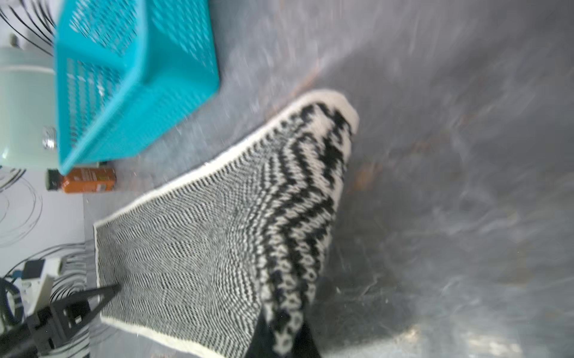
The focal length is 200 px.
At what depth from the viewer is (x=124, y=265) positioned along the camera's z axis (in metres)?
0.44

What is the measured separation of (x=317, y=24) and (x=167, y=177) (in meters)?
0.30

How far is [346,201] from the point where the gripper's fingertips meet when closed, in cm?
10.1

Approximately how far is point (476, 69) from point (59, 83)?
0.59m

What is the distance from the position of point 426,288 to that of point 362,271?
4.3cm

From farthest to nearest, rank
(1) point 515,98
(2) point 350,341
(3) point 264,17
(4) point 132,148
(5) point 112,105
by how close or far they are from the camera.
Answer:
(4) point 132,148 > (3) point 264,17 > (5) point 112,105 > (2) point 350,341 > (1) point 515,98

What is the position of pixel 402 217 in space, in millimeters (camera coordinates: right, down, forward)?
(90, 27, 150)

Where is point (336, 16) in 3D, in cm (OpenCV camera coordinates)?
(4.9, -13.5, 17.9)

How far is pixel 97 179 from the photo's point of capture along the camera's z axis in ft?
1.47

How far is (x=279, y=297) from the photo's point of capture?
7.8 cm

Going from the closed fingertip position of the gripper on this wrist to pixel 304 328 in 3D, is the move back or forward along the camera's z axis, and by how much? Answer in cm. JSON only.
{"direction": "back", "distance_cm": 2.8}

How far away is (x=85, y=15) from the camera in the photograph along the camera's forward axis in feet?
1.15

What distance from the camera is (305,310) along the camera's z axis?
0.08 m

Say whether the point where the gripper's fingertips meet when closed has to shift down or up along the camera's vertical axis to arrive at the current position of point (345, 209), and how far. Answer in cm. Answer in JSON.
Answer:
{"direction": "up", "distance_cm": 2.5}

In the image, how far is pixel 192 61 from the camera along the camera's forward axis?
218 millimetres

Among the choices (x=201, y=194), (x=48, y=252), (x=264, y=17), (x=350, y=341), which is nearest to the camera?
(x=350, y=341)

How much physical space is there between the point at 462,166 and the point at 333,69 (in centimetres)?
12.1

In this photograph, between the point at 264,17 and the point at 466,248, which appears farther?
the point at 264,17

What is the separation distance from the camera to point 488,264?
0.12 meters

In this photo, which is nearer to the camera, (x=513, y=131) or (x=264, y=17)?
(x=513, y=131)

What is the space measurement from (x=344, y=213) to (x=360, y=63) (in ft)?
0.39

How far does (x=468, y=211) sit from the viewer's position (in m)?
0.13

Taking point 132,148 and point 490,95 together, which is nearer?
point 490,95

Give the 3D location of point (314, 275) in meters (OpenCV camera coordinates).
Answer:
(0.014, 0.040, 0.089)

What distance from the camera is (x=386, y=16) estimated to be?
0.16m

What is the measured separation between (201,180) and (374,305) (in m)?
0.24

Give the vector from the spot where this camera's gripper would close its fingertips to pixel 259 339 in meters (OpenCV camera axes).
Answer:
(-0.008, -0.004, -0.033)
